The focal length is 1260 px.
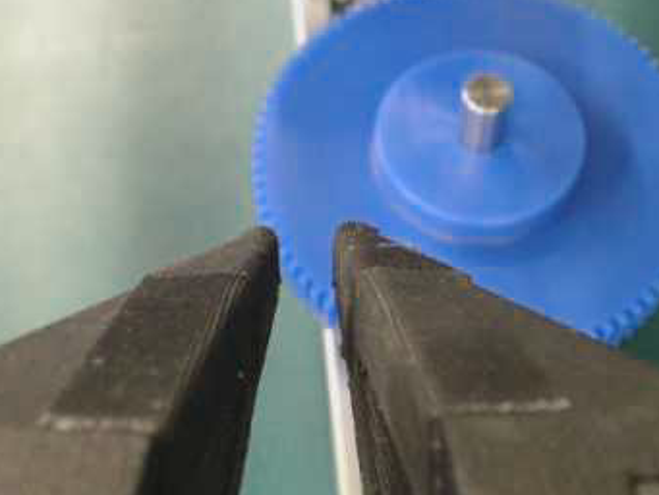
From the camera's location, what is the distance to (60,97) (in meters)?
0.393

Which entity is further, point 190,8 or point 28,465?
point 190,8

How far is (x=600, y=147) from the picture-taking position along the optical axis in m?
0.316

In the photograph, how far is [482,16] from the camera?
13.33 inches

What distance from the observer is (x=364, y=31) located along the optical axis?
0.338 meters

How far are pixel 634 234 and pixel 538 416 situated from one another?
0.227 metres

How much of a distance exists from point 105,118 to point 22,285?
0.060 m

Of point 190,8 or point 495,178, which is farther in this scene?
point 190,8

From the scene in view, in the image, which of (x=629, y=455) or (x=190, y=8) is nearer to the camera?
(x=629, y=455)

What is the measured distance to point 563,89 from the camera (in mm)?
313

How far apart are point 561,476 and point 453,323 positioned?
33 millimetres

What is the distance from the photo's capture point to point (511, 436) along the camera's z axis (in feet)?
0.266

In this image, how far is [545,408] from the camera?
0.085 metres

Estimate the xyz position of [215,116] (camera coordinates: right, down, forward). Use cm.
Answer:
(-3.5, -4.0, 38.7)

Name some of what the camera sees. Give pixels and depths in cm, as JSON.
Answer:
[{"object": "larger blue gear", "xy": [484, 169], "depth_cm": 30.3}]

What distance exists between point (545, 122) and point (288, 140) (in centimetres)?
6.5

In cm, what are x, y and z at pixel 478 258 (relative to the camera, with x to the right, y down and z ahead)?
(3.6, 0.3, 30.4)

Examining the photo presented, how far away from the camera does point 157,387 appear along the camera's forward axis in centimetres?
9.3
